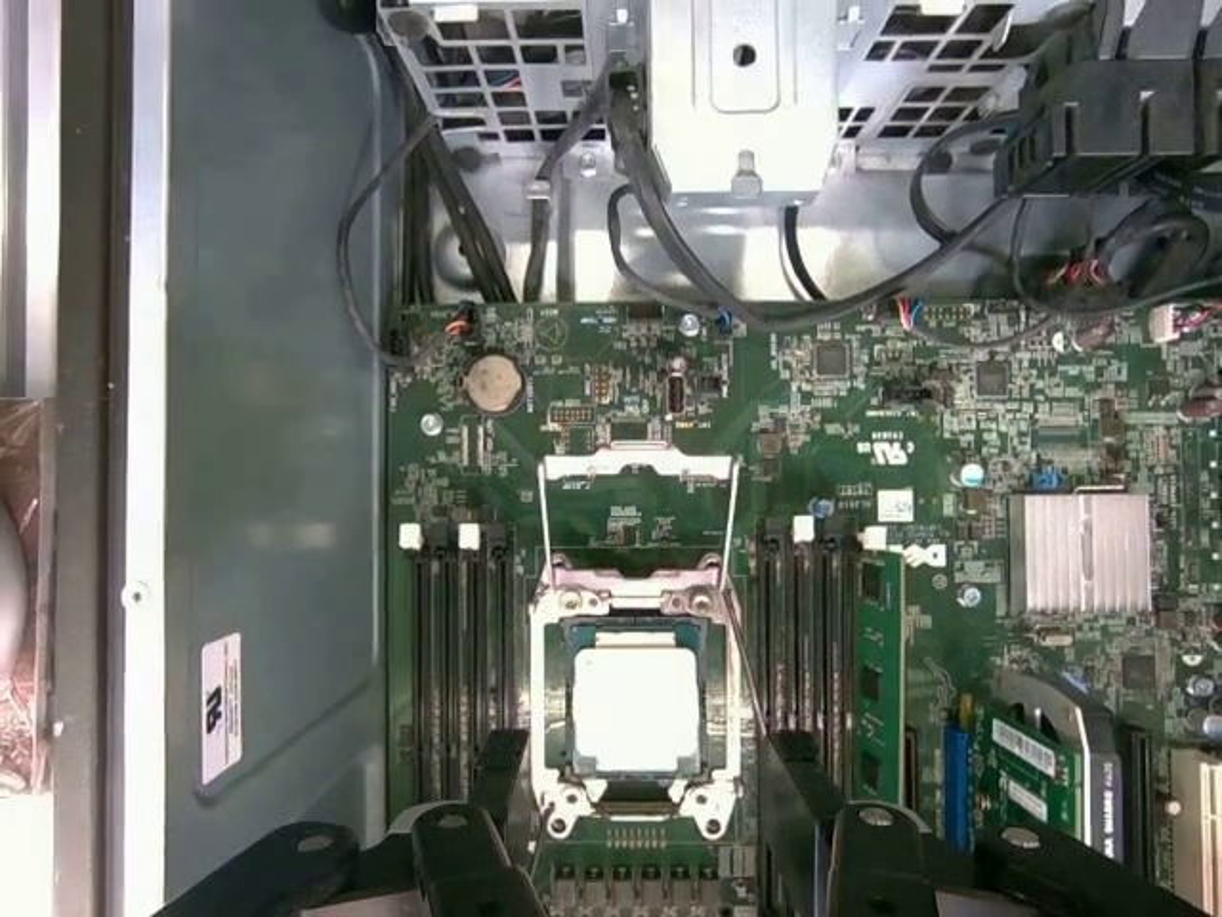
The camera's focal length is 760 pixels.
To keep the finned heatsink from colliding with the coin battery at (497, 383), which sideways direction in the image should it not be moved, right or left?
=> left
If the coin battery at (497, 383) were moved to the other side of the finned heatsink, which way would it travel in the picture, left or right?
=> right
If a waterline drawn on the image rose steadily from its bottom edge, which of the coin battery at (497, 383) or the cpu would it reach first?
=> the cpu
